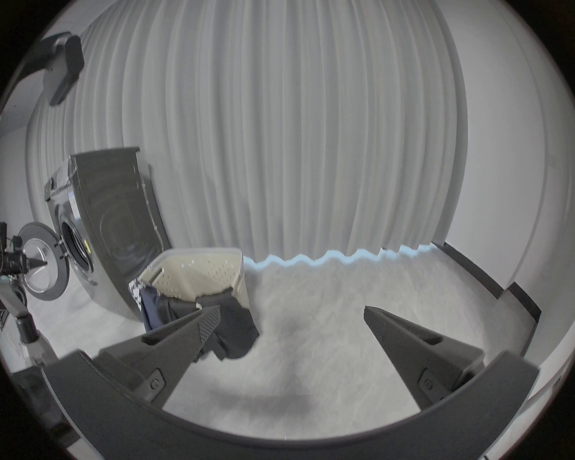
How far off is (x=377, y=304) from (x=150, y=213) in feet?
4.422

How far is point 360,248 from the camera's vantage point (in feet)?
3.712

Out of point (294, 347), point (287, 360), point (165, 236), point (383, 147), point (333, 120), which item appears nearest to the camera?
point (287, 360)

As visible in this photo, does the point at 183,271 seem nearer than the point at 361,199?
Yes

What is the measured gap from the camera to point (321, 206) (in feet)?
2.893

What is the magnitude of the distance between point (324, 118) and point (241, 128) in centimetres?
42.3

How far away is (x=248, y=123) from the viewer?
67.6 cm

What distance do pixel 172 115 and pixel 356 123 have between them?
1.007 m

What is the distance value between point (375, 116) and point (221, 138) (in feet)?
2.806

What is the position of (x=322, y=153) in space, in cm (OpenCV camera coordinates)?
(18.2, -40.2, 75.8)

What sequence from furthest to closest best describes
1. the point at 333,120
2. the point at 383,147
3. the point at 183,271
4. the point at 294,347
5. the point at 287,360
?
the point at 383,147 → the point at 333,120 → the point at 183,271 → the point at 294,347 → the point at 287,360

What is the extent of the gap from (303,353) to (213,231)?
0.895 m

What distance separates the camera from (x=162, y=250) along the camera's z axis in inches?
31.49

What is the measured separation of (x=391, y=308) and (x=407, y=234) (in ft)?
2.131

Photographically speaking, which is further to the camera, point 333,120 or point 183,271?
point 333,120

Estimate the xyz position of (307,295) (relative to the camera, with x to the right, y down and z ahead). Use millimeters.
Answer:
(108, 359, 810)

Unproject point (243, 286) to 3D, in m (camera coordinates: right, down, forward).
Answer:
(-0.162, 0.204, 0.532)

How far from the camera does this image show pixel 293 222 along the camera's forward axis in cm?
94.7

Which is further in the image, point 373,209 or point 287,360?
point 373,209

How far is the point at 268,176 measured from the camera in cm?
86.0

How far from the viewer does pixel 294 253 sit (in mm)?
1051

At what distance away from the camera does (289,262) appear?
3.586ft

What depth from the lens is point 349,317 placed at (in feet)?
2.183
